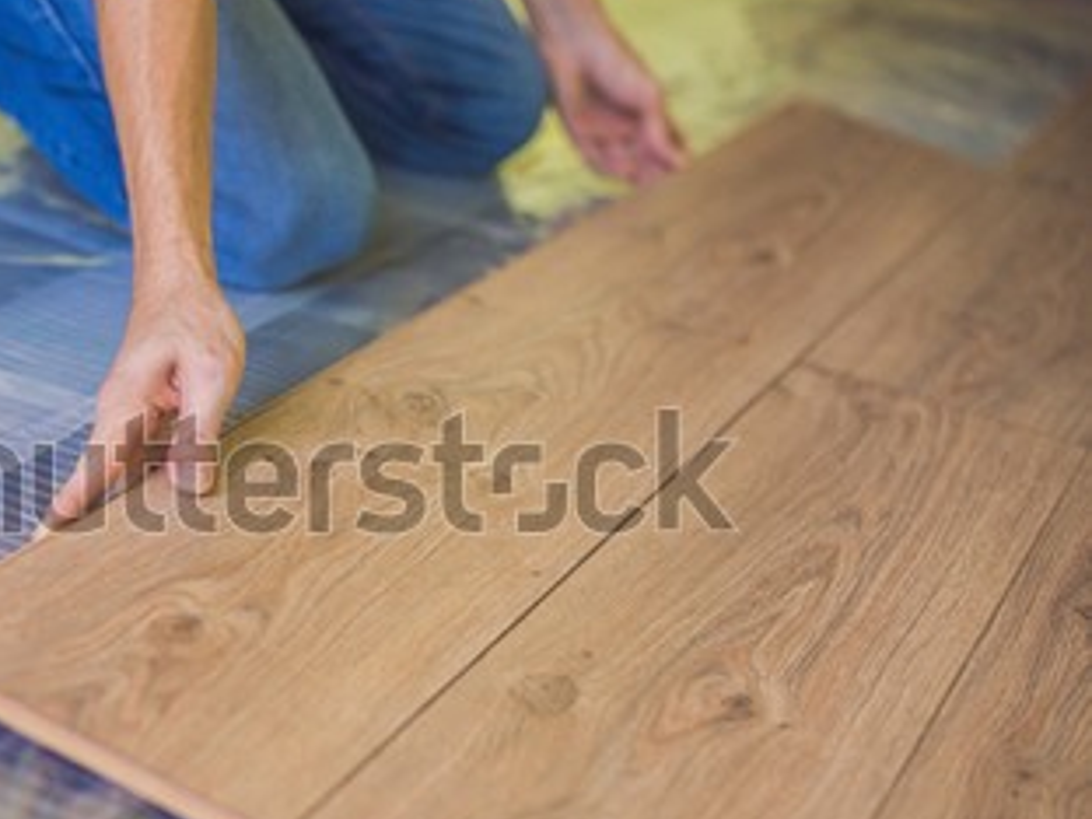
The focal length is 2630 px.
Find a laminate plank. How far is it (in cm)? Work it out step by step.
Pixel: (418, 603)
Endpoints: (40, 740), (922, 152)
Apparent size = √((922 - 40)² + (740 - 152)²) = 1060 px
Physical size ≈ 70.0 cm
Distance from the camera = focal length · physical size / apparent size = 2630 · 70.0 / 1060 = 173.7 cm
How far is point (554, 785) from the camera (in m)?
1.558
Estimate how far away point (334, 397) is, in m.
1.944
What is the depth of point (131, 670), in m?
1.602
